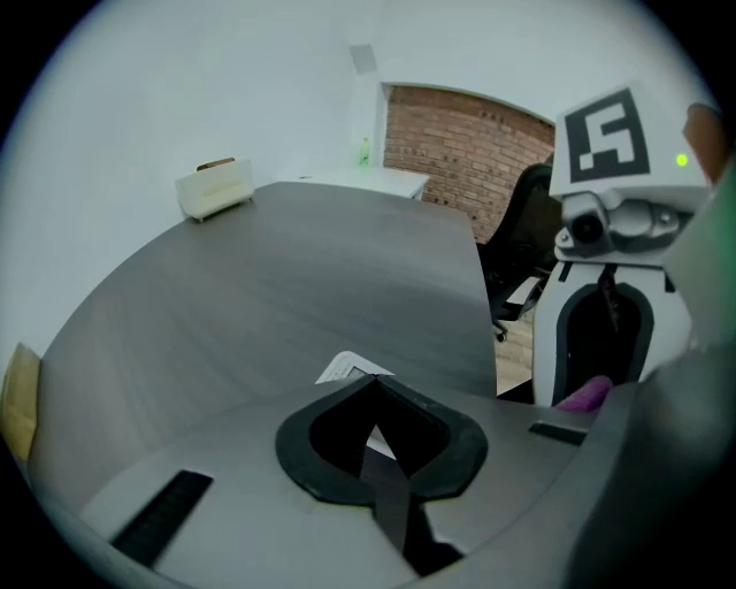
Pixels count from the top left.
Ranking the point at (x=480, y=289) and the point at (x=248, y=162) by depth, the farther comes out as the point at (x=248, y=162).
In the depth comparison of the point at (x=232, y=277) and the point at (x=258, y=185), the closer one is the point at (x=232, y=277).
The photo places the point at (x=343, y=180) at a depth of 677 mm.
Of the two, the point at (x=392, y=275) and the point at (x=322, y=327), the farther is the point at (x=392, y=275).
